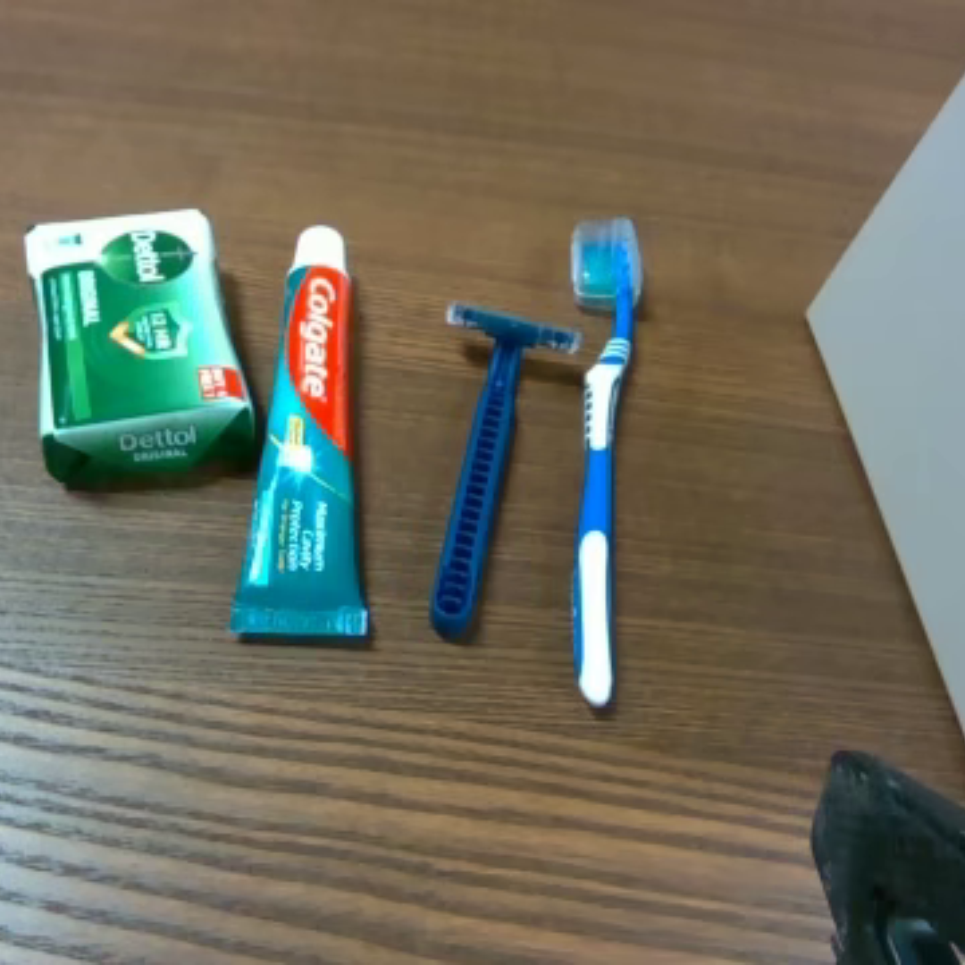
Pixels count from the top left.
- On which side should I place a label so it sits over the toothpaste tube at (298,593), right or left?
- Left.
- If the toothpaste tube were slid sideways to the farther side edge of the photo, which edge would it reach, left or right?
- Right.
